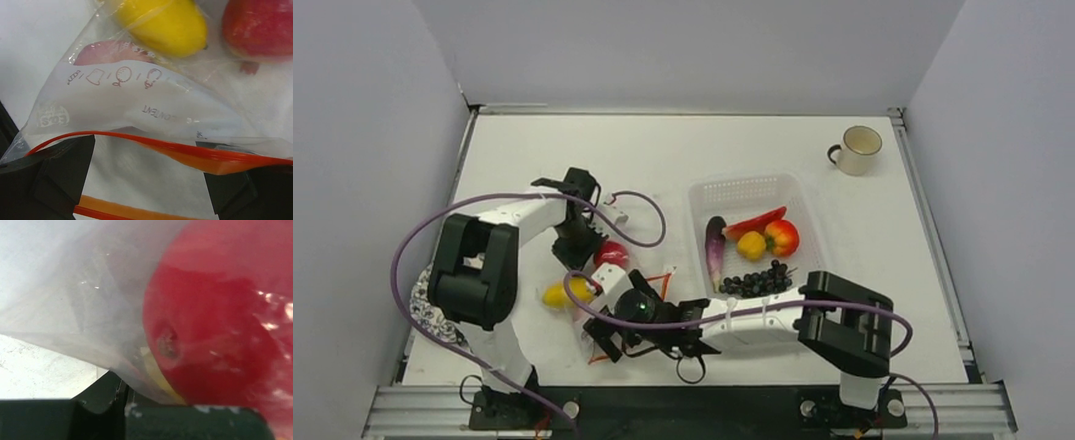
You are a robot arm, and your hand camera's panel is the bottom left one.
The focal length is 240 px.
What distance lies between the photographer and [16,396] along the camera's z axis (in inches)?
6.96

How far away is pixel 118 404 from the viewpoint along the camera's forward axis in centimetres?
7.3

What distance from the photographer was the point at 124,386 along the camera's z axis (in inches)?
3.59

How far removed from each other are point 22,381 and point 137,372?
101 mm

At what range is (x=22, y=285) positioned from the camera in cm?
10.6

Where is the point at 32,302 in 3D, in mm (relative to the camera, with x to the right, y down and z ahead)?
(-56, -13, 113)

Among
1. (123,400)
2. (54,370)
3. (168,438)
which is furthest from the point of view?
(54,370)

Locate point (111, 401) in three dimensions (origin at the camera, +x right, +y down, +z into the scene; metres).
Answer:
(-0.011, 0.023, 0.076)

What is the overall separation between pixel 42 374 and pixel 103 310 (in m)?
0.074

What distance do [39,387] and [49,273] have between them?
10.1cm

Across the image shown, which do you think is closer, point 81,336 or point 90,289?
point 90,289

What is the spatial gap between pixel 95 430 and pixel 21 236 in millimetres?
81

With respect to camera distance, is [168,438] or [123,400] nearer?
[168,438]

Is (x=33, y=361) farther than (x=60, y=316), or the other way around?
(x=33, y=361)

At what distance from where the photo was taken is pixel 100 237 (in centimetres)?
9.3

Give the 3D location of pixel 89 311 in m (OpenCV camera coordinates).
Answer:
(-0.029, -0.010, 0.121)

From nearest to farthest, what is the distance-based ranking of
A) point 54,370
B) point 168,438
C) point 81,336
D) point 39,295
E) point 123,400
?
1. point 168,438
2. point 123,400
3. point 39,295
4. point 81,336
5. point 54,370

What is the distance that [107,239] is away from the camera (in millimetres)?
94

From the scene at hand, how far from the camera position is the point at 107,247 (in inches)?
3.78

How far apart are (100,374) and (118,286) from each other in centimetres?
7.6

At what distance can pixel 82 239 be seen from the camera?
3.66 inches

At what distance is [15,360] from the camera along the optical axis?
5.69 inches
